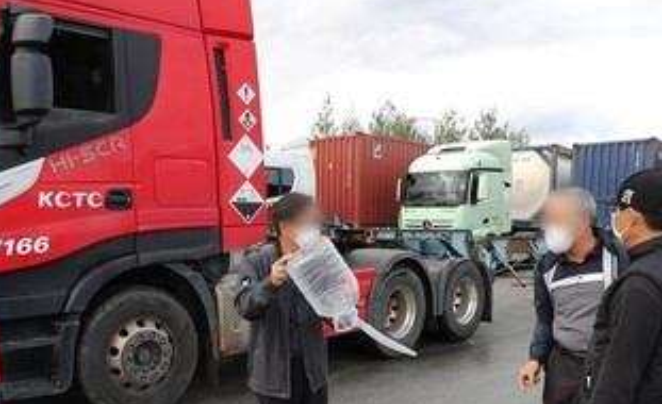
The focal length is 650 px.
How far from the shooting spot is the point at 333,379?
225 inches

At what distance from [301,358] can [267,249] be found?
524 millimetres

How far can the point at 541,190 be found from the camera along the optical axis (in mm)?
16625

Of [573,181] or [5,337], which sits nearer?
[5,337]

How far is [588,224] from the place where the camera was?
2719 millimetres

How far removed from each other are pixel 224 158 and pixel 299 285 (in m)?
2.29

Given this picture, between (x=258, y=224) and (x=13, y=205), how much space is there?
1.89 metres

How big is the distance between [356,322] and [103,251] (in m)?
2.06

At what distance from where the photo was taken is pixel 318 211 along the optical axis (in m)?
2.86

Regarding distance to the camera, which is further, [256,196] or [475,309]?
[475,309]

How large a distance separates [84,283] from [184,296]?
2.88 ft

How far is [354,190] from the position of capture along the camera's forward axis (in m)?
10.6

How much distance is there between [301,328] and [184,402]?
2365 millimetres

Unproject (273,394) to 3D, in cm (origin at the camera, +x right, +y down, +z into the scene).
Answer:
(-26, 87, 282)

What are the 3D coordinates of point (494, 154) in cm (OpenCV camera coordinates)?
(283, -78, 1179)

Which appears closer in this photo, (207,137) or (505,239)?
(207,137)

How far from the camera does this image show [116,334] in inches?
167

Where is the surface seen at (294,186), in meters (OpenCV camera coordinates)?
(-0.44, -0.16, 7.74)

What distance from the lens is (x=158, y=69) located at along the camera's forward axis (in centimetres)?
444

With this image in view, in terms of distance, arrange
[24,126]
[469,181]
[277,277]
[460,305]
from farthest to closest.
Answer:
[469,181], [460,305], [24,126], [277,277]

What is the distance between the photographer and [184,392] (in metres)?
4.80

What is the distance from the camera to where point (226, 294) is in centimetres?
482

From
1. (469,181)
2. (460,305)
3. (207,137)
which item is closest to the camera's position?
(207,137)
